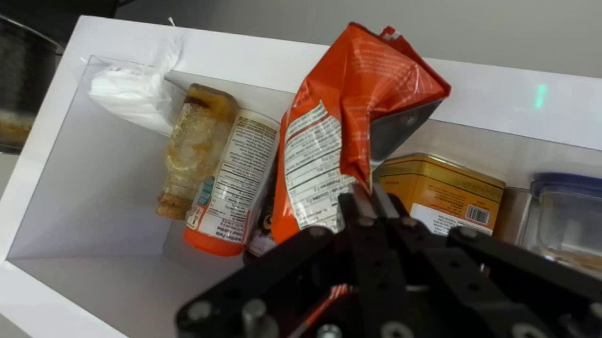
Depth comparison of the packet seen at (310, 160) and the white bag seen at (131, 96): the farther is the white bag.
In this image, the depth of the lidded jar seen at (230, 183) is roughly 32 cm.
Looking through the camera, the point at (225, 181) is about 33 cm away.
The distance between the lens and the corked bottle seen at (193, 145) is 30 cm.
